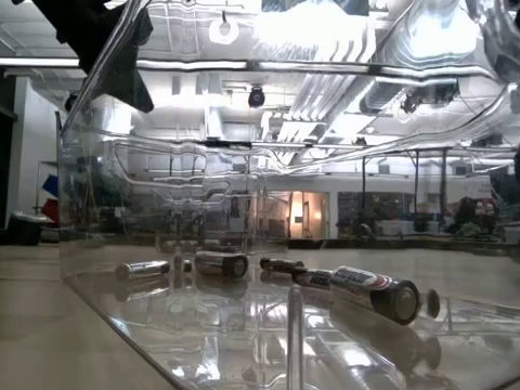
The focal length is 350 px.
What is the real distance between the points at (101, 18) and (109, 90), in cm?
10.9
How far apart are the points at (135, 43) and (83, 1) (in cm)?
8.8
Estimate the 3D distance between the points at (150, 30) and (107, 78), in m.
0.104
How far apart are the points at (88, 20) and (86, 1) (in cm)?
2.7
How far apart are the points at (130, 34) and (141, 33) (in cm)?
1.6
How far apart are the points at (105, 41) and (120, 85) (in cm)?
7.0
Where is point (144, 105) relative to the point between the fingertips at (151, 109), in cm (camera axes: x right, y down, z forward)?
-0.6, -0.3, -1.0
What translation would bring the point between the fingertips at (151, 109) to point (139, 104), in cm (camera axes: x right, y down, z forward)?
-1.4, -0.5, -0.9
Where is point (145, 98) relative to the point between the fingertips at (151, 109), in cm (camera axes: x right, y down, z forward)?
-0.5, -1.3, -0.9
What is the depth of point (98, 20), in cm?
36.9
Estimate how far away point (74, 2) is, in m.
0.425
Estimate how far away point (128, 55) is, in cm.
44.0
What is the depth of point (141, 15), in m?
0.391
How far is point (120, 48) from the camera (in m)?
0.433
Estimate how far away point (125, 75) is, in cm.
45.4
